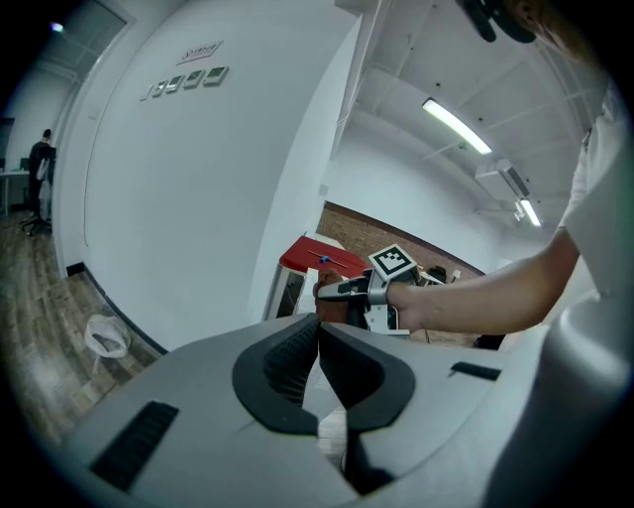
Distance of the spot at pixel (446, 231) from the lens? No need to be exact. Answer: In this image, the depth of the spot at pixel (446, 231) is roughly 2.8 m.
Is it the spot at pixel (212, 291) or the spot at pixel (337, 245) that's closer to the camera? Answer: The spot at pixel (212, 291) and the spot at pixel (337, 245) differ in depth, and the closer of them is the spot at pixel (212, 291).
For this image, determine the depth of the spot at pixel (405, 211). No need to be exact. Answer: Looking through the camera, the spot at pixel (405, 211) is about 2.7 m away.
